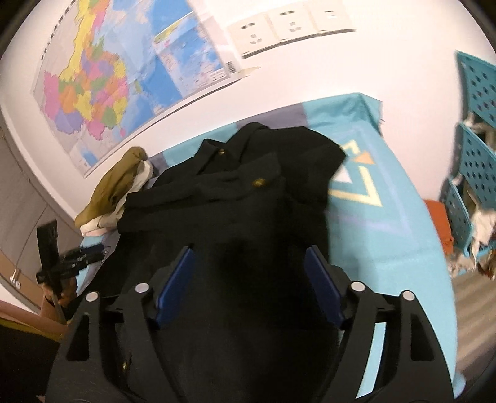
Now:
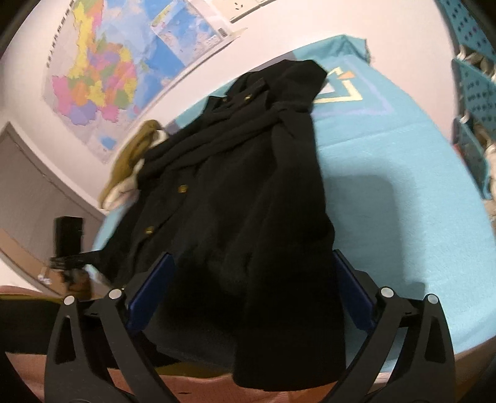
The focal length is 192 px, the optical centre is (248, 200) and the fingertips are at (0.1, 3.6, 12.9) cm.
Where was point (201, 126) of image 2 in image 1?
[200, 200]
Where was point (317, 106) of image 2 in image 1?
[331, 201]
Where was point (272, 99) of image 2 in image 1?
[287, 187]
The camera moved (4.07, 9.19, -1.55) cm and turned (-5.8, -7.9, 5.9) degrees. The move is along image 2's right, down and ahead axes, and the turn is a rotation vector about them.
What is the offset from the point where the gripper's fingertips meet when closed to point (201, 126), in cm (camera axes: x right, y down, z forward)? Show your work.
Match in image 1: (200, 200)
Lens distortion: too large to triangulate
Depth ≈ 28.5 cm
Right of the camera ≈ -7.5 cm
Down from the camera ≈ -11.7 cm
From the fingertips = (right, down, depth) - fingertips = (-7.5, -11.7, 28.5) - (0.1, 3.6, 12.9) = (-7.6, -15.3, 15.6) cm
Is that point where the fingertips would close? no
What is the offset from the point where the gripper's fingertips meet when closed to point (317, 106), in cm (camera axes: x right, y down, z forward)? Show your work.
Match in image 1: (331, 201)
Lens distortion: too large to triangulate
Depth ≈ 22.1 cm
Right of the camera ≈ 9.1 cm
Down from the camera ≈ -12.4 cm
From the fingertips = (right, down, depth) - fingertips = (9.1, -12.4, 22.1) - (0.1, 3.6, 12.9) = (9.0, -16.0, 9.2) cm
Is that point where the fingertips would close? no
